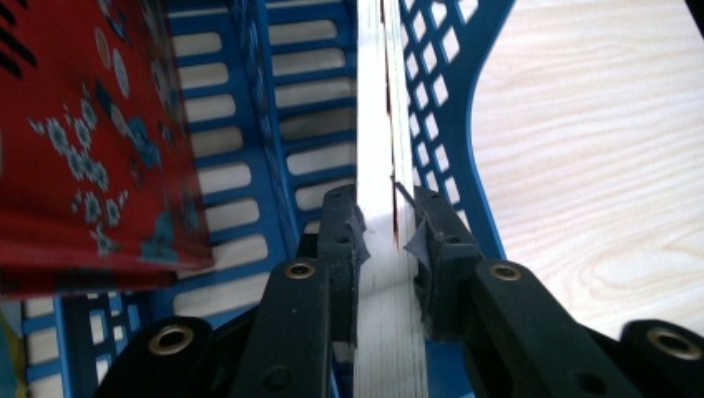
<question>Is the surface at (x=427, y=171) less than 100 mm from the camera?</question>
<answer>no</answer>
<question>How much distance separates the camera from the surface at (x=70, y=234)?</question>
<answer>73 mm</answer>
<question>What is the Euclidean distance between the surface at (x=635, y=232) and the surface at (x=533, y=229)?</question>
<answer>87 mm</answer>
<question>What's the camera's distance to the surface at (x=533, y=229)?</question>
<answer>259 mm</answer>
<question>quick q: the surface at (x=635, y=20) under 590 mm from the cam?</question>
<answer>yes</answer>
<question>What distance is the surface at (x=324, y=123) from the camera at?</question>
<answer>244 mm</answer>
